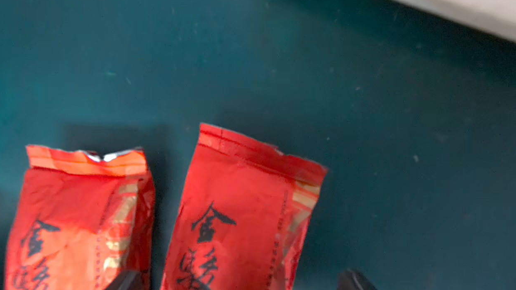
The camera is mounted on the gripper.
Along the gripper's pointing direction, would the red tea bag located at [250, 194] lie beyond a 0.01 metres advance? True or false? true
